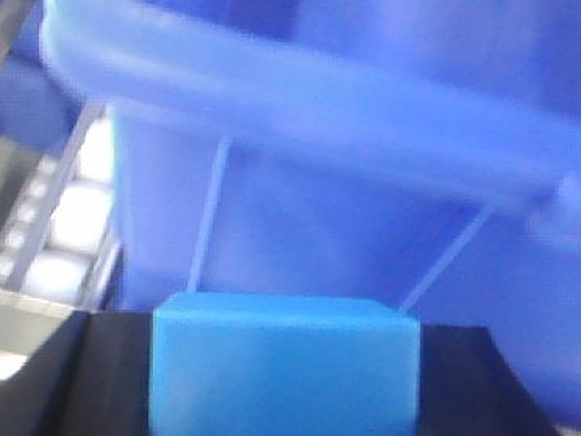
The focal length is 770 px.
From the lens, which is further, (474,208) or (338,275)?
(338,275)

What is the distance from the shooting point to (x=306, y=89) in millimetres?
167

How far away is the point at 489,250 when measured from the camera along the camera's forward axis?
213mm

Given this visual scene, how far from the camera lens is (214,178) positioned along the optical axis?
199 millimetres

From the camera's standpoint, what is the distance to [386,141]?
6.62 inches

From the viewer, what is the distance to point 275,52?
16.9 centimetres

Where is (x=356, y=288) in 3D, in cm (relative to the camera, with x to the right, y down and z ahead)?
(2.2, 2.3, 25.3)

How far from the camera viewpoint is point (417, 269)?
0.232 metres

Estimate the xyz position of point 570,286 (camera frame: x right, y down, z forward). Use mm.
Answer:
(79, 19, 225)

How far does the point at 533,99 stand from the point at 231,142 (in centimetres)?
27.4

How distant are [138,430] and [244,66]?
0.309 feet

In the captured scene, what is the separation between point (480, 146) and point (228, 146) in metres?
0.058

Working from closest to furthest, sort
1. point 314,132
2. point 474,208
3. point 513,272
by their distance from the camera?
point 314,132 < point 474,208 < point 513,272

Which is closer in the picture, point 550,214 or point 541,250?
point 550,214

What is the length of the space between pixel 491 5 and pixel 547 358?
245 millimetres

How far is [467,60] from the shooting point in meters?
0.422

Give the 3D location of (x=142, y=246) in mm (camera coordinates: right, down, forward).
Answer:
(-49, 9, 257)

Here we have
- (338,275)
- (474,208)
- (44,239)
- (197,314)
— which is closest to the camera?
(197,314)

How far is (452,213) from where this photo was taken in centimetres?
20.2

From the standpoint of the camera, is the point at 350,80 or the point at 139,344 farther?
the point at 350,80

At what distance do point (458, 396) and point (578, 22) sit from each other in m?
0.408

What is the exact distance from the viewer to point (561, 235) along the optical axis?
0.575 feet
